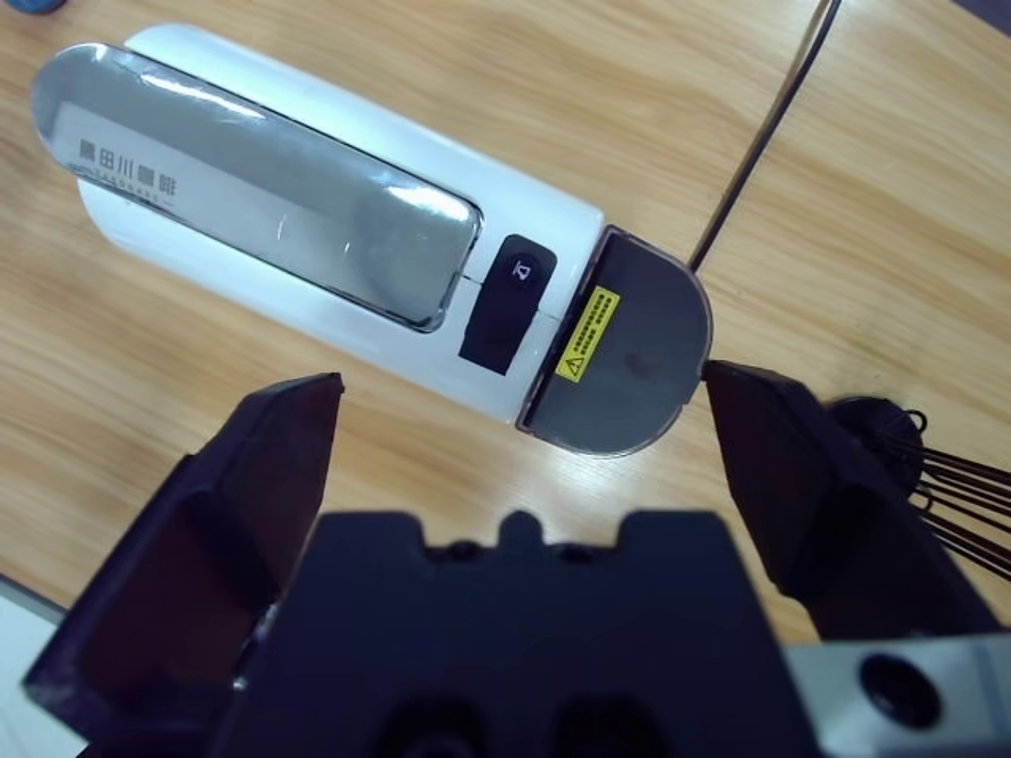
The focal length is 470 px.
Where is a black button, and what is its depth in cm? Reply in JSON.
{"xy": [522, 272], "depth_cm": 16.7}
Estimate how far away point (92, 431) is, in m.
0.412
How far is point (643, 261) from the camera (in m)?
0.217
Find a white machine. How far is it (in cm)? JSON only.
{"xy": [226, 166], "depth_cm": 16.6}
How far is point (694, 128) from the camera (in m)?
0.366
